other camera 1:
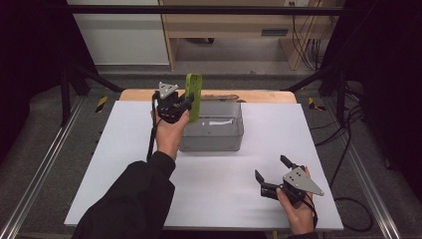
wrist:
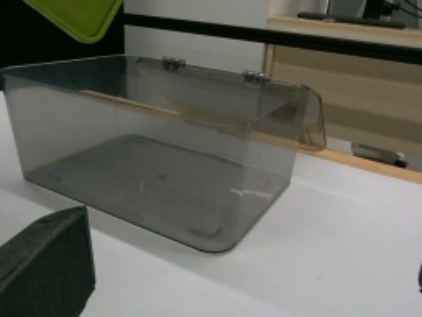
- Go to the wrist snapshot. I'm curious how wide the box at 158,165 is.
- Best guess: 0.254 metres.
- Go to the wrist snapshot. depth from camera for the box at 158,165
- That's 0.248 metres.
